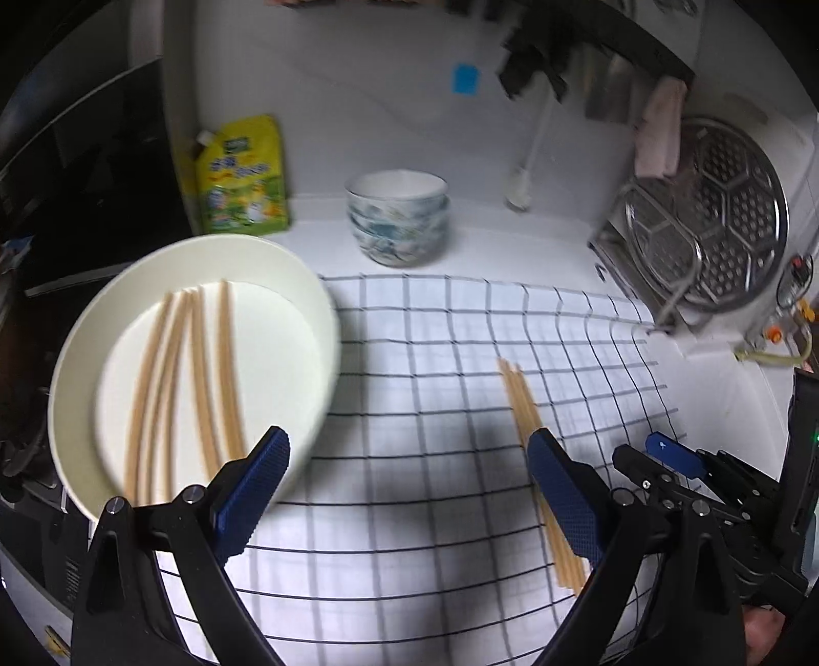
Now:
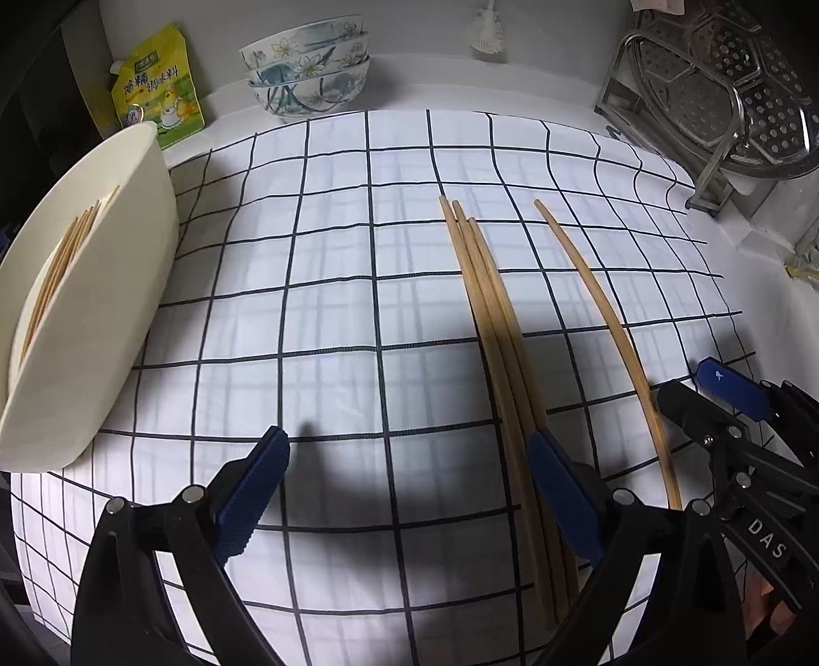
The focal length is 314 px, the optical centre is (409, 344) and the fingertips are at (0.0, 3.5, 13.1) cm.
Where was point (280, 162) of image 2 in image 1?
[386, 310]
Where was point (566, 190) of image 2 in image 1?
[566, 341]
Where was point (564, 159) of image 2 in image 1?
[567, 318]
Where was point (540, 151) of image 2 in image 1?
[552, 314]
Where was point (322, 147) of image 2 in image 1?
[417, 302]
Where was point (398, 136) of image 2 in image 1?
[466, 299]
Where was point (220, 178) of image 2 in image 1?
[336, 309]
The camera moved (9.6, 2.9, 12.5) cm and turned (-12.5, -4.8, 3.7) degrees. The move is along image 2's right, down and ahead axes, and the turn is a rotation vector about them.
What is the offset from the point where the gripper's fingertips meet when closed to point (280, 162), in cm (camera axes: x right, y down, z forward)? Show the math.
Match in image 1: (386, 310)
Lens distortion: too large to triangulate
Depth by eye ~ 19.3 cm
Right of the camera ~ -9.7 cm
Down from the camera ~ -13.6 cm
From the fingertips = (right, down, depth) - fingertips = (-9.7, -13.6, 19.3) - (0.0, 3.5, 13.1) = (-9.7, -17.1, 6.2) cm
Between the fingers? no
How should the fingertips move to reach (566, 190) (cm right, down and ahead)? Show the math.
Match in image 1: (566, 341)
Lens distortion: too large to triangulate
Depth by eye ~ 20.0 cm
Right of the camera ~ 12.1 cm
Down from the camera ~ -11.9 cm
From the fingertips = (right, down, depth) - fingertips = (12.1, -11.9, 20.0) - (0.0, 3.5, 13.1) = (12.1, -15.4, 6.9) cm
Between the fingers? no
